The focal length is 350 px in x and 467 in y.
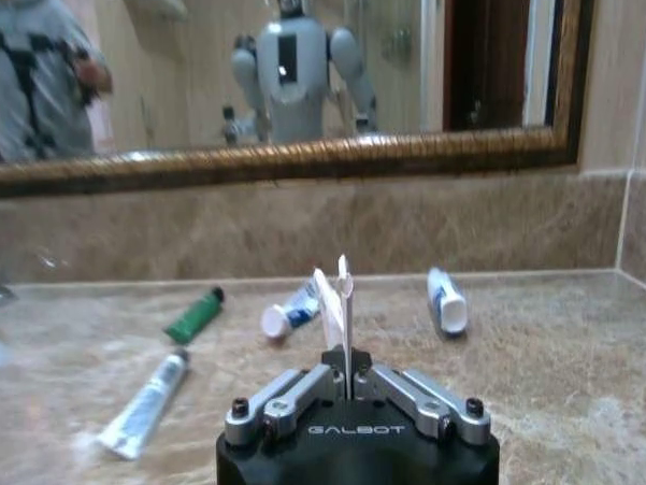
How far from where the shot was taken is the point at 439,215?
58.4 centimetres

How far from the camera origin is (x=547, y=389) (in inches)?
13.48

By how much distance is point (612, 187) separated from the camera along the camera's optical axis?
55.1cm

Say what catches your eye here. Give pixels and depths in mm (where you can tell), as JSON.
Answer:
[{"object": "long white tube", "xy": [146, 401], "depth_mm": 343}, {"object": "short dark-green tube", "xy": [195, 316], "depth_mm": 488}, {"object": "flat white wrapper", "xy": [338, 305]}]

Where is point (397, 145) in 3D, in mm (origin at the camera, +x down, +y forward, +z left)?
(-115, 555, -117)

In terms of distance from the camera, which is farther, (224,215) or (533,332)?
(224,215)

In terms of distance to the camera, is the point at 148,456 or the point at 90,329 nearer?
the point at 148,456

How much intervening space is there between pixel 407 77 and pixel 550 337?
31.6cm

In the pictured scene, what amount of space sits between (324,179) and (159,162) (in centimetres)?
28.1

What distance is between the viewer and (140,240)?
25.32 inches

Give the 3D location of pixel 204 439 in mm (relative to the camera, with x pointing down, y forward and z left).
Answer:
(135, 320, 108)

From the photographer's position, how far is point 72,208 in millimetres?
646

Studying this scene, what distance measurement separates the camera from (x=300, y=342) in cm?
44.8

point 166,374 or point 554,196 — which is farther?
point 554,196

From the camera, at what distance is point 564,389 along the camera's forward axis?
1.118 ft

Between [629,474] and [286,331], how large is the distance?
0.342 metres

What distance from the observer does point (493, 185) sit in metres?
0.568

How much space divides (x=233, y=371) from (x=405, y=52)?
1.290ft
